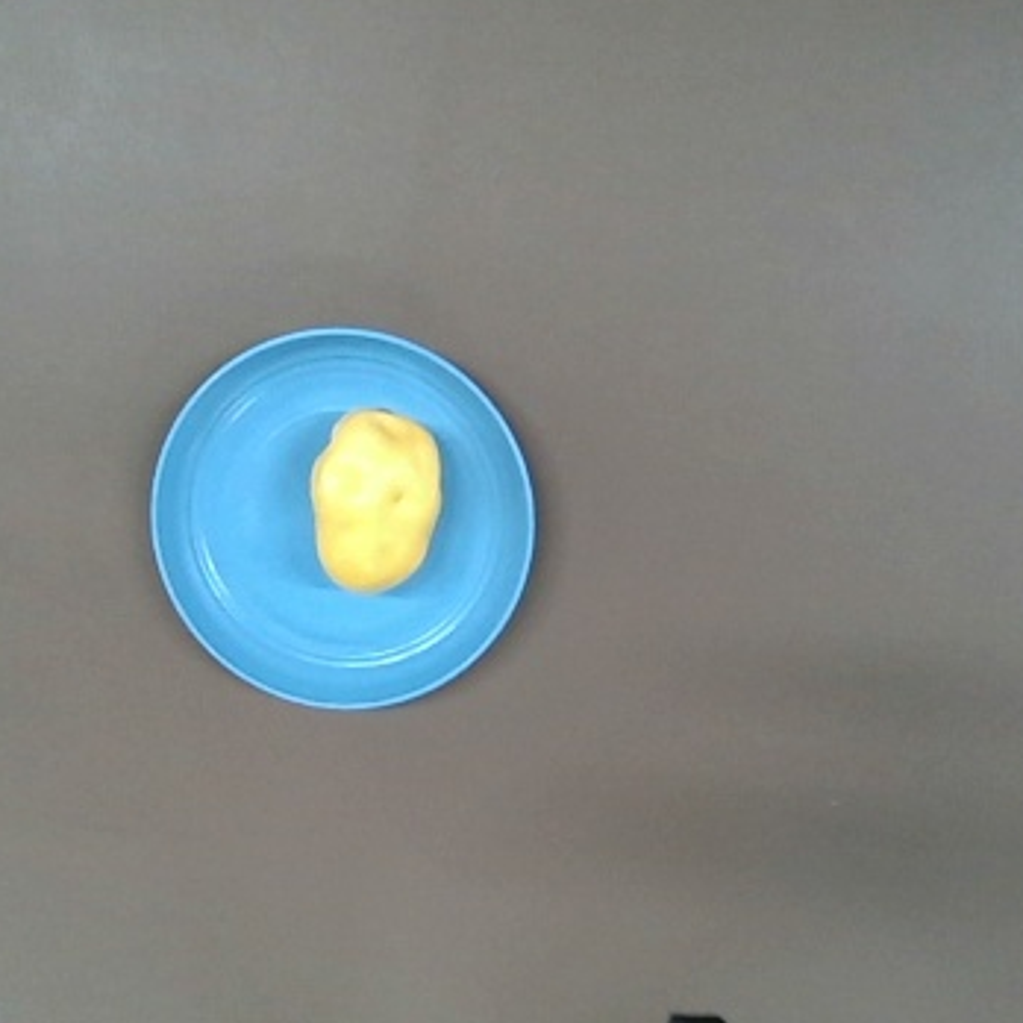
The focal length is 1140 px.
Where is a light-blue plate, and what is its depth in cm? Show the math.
Pixel: (236, 533)
Opposite edges: (154, 518), (533, 518)
Size in pixels = 533 - 154 = 379 px
Actual size ~ 19.9 cm
Distance from the camera = focal length * actual size / size in pixels = 1140 * 19.9 / 379 = 59.9 cm
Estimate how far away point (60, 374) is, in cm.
59.9
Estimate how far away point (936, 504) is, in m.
0.59
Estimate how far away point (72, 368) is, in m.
0.60
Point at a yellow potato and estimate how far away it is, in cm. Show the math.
Pixel: (380, 471)
Opposite edges: (376, 410), (376, 592)
Size in pixels = 592 - 410 = 182 px
Actual size ~ 9.0 cm
Distance from the camera = focal length * actual size / size in pixels = 1140 * 9.0 / 182 = 56.4 cm
